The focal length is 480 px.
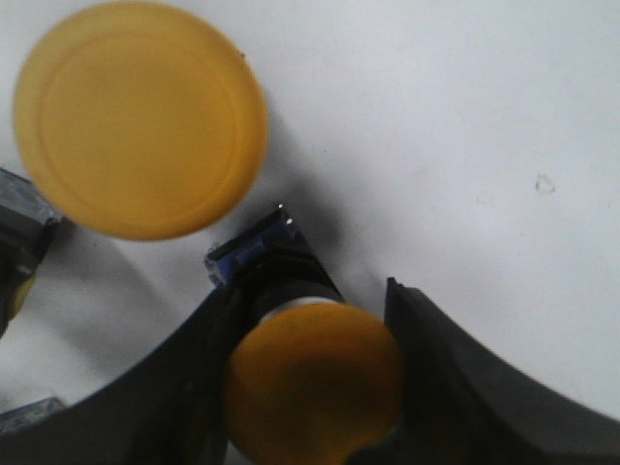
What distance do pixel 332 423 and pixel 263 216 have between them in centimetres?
8.1

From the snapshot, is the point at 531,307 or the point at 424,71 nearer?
the point at 424,71

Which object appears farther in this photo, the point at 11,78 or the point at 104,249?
the point at 104,249

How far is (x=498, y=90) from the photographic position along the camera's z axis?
0.163 m

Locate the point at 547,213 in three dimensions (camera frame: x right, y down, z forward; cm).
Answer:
(8.9, -0.7, 18.3)

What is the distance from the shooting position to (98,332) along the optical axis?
16.5 cm

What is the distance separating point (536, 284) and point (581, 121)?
0.064m

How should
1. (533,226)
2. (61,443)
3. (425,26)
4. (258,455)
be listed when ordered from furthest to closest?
(533,226) → (425,26) → (258,455) → (61,443)

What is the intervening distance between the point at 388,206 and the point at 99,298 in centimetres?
10.1

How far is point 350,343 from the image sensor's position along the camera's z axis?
9.5 centimetres

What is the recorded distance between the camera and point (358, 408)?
9.7 cm

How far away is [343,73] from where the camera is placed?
0.497 feet

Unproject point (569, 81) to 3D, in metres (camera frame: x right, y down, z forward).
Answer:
(0.090, -0.052, 0.167)

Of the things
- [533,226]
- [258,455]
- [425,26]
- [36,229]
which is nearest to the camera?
[258,455]

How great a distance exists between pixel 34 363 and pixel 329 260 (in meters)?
0.104

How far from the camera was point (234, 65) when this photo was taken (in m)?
0.074

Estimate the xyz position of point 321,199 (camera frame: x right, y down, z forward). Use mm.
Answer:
(4, -11, 164)

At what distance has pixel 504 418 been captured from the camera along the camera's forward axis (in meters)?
0.067

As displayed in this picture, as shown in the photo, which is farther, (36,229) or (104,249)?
(104,249)

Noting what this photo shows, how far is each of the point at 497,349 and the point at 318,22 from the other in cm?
14.3

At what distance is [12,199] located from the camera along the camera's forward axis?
13.1 cm

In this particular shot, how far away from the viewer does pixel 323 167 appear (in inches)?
6.31

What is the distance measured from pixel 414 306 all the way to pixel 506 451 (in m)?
0.047
